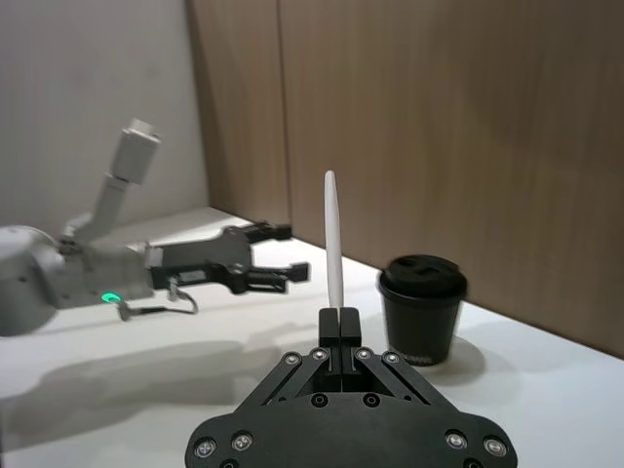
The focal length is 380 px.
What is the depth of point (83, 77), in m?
0.804
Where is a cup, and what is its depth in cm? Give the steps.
Location: (421, 307)
Endpoints: (382, 298), (456, 319)
Size in the image = sqrt((456 - 382)^2 + (319 - 298)^2) = 77 px
Physical size ≈ 7.5 cm
Depth = focal length * physical size / size in the image = 380 * 7.5 / 77 = 37.0 cm
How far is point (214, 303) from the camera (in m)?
0.501
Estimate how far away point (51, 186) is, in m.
0.832
